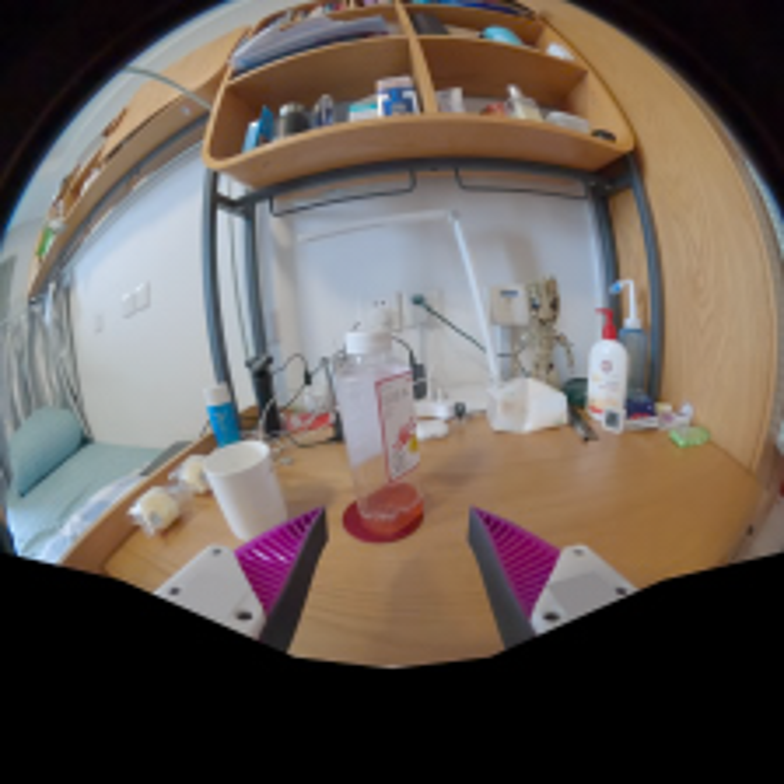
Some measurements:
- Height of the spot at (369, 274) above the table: 287 mm
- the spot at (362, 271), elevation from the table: 296 mm
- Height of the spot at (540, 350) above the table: 112 mm
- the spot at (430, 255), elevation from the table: 315 mm
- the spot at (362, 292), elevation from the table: 248 mm
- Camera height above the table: 213 mm
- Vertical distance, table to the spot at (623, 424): 17 mm
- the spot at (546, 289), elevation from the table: 228 mm
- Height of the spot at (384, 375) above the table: 158 mm
